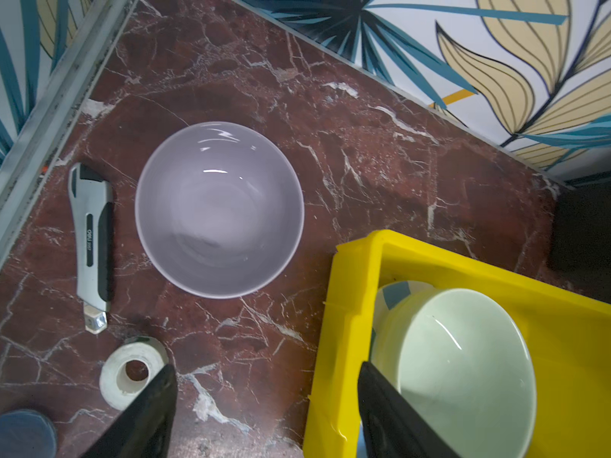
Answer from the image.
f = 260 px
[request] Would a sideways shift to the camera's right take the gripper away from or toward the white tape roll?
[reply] away from
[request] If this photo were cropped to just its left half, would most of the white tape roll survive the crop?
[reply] yes
